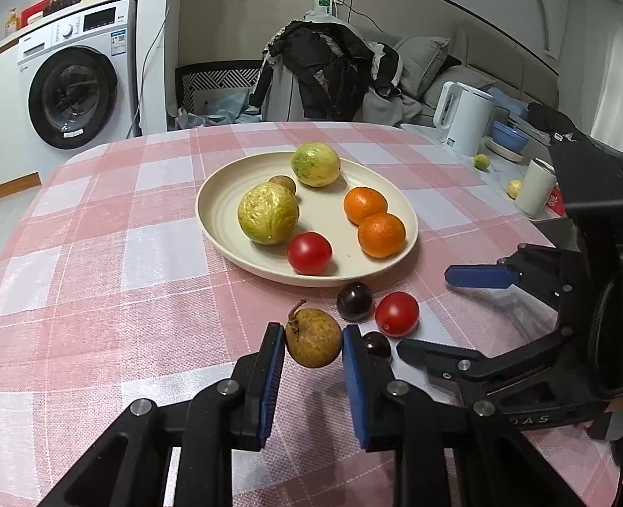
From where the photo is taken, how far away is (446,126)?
891mm

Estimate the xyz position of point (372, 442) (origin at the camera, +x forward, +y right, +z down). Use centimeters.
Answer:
(6.3, 1.6, 5.0)

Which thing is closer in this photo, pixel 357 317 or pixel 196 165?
pixel 357 317

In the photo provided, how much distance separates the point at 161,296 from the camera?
0.605ft

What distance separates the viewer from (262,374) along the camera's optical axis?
0.282ft

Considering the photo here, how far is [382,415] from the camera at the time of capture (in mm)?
71

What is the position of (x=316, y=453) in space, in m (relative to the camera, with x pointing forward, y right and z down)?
(0.123, 0.002, 0.103)

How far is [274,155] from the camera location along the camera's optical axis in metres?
0.331

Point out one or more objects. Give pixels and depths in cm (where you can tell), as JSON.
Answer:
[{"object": "cream plate", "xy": [402, 203], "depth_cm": 29.1}, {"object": "stem", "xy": [292, 315]}, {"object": "white kettle", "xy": [461, 117], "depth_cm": 83.1}, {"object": "cup", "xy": [535, 187], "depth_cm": 55.8}, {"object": "washing machine", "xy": [73, 95]}]

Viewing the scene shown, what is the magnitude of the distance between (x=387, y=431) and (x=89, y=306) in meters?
0.209

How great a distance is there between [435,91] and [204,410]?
199.0cm

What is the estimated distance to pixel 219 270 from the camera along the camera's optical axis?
0.697 ft

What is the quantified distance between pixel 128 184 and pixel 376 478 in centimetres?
36.5

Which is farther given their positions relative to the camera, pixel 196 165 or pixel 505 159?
pixel 505 159

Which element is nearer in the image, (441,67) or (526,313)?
(526,313)

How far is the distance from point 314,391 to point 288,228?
12.5 cm

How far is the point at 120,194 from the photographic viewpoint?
270 millimetres

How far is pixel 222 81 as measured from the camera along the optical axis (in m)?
1.722
